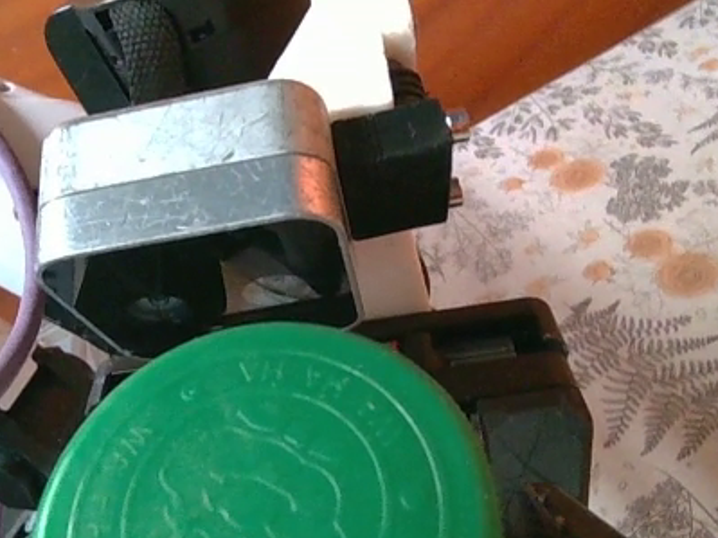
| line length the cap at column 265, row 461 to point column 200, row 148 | 42 mm |
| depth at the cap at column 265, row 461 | 72 mm |
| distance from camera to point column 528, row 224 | 573 mm |
